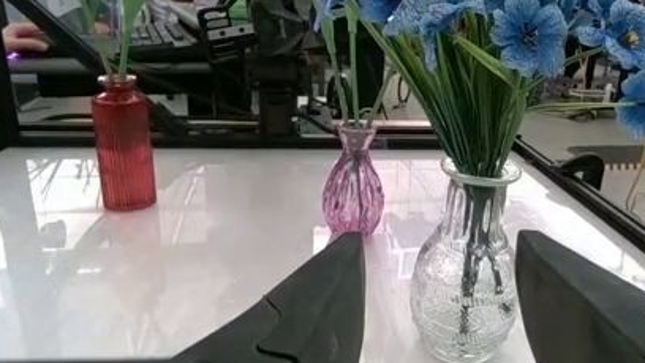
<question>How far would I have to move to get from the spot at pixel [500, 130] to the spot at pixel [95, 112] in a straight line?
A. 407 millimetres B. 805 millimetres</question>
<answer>A.</answer>
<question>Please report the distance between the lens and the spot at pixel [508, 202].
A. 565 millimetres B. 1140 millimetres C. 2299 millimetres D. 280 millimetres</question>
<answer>A.</answer>
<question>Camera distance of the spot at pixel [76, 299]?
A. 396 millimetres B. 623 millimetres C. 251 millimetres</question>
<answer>A.</answer>
